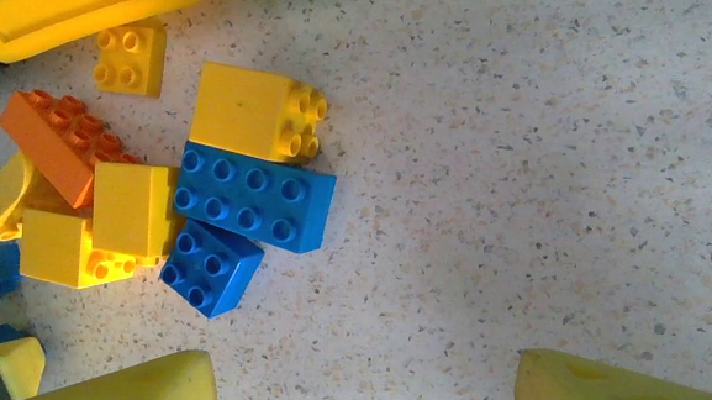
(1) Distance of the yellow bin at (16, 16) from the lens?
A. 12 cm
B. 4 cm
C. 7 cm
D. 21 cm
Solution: D
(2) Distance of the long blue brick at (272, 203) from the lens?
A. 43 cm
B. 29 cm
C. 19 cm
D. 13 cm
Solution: C
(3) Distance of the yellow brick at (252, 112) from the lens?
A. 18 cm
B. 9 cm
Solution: A
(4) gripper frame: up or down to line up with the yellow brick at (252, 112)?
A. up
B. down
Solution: A
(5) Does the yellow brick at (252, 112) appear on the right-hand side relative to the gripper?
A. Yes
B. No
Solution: B
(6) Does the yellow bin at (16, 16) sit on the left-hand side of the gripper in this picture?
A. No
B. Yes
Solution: B
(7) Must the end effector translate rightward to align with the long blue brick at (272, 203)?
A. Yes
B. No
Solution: B
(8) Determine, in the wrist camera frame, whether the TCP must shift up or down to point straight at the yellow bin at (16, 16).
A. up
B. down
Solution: A
